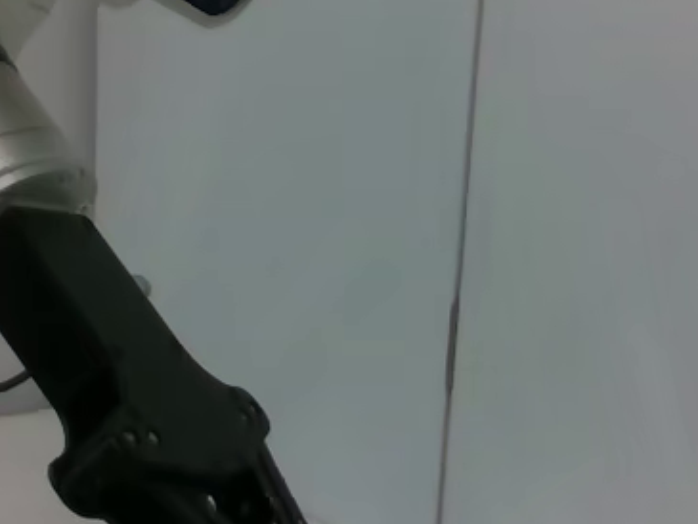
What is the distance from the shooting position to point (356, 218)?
64.4 cm

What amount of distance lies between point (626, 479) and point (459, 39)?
0.741ft

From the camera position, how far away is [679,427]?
1.603 feet

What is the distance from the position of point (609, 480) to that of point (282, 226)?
268 mm

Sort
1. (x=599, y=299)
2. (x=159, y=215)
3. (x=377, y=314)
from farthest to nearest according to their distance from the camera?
(x=159, y=215), (x=377, y=314), (x=599, y=299)

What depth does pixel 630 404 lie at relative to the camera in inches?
19.96

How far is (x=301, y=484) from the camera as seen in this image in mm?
698

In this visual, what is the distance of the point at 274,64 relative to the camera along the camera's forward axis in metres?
0.694

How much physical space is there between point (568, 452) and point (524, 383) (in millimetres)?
39

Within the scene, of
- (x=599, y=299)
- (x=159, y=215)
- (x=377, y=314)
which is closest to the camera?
(x=599, y=299)

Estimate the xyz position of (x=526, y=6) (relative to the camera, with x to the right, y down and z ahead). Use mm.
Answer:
(82, -117, 540)

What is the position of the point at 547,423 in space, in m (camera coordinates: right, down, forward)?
(0.094, 0.077, 0.544)

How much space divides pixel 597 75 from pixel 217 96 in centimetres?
30.3

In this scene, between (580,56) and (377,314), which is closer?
(580,56)

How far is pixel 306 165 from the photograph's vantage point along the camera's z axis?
0.676 m

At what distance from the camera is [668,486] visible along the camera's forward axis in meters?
0.495

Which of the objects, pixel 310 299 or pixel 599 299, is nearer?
pixel 599 299

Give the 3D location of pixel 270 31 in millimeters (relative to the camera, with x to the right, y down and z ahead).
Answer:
(-46, -137, 696)

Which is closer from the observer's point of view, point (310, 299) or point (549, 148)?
point (549, 148)

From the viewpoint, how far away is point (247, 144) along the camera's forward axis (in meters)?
0.721

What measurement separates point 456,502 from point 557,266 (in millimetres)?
143

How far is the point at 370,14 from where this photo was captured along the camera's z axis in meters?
0.626

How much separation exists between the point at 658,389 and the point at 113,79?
498 mm
